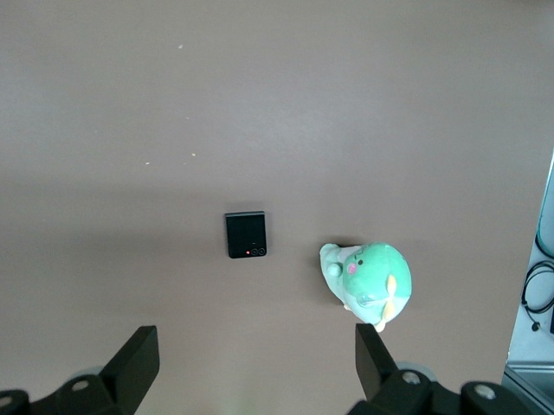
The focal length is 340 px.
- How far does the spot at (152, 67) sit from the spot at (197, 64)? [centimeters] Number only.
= 7
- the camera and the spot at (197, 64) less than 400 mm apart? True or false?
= false
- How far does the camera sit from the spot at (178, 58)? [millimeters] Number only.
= 560
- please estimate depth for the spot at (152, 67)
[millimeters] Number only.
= 558
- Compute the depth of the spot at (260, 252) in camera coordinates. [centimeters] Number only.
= 62
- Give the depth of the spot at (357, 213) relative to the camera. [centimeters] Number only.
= 64
